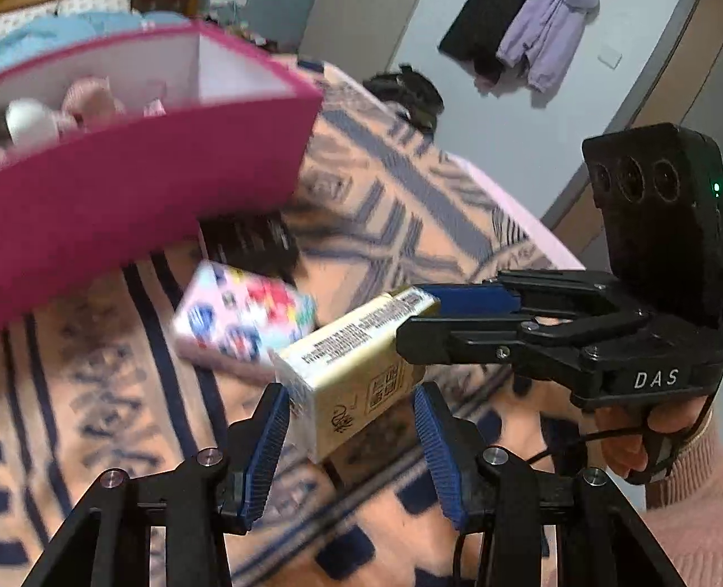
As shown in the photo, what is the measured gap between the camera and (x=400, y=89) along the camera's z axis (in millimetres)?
1409

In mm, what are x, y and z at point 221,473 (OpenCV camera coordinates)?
(-33, 43, 70)

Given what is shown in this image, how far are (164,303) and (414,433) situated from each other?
0.573ft

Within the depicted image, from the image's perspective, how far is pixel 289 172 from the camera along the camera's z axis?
0.829 ft

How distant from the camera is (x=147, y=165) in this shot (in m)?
0.154

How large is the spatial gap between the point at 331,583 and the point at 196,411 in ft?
0.376

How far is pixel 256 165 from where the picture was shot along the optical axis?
0.724 feet

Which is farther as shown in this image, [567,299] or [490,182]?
[490,182]

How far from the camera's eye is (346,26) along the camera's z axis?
1682 mm

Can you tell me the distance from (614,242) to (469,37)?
1582 millimetres

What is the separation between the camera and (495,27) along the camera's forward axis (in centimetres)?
105.6

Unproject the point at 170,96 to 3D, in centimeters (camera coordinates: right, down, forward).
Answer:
(-22.8, -24.0, 32.0)

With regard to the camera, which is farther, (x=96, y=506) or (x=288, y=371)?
(x=288, y=371)

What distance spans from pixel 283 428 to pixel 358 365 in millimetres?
34

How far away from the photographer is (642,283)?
0.137 metres

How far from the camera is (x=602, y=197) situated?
149 millimetres

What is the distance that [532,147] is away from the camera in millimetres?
1291

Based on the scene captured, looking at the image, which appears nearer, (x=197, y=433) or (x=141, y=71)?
(x=197, y=433)

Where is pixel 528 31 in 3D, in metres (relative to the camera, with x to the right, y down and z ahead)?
(0.667, -1.048, 0.958)

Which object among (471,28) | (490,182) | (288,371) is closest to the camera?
(288,371)

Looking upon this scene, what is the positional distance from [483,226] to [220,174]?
11.83 inches

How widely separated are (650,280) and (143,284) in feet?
0.961

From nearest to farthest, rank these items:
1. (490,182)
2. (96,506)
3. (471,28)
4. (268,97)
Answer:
(96,506), (268,97), (490,182), (471,28)
